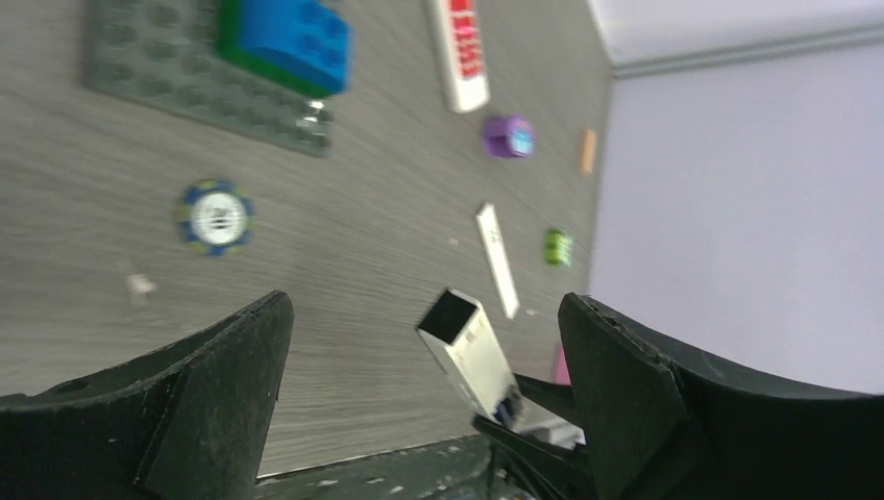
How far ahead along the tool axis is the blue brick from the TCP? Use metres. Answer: approx. 0.136 m
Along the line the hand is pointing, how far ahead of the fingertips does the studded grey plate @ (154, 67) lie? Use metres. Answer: approx. 0.108 m
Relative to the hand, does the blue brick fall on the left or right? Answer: left
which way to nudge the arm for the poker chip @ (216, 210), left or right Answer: left
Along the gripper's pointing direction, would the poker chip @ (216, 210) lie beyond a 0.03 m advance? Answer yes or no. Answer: yes
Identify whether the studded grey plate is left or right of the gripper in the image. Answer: left
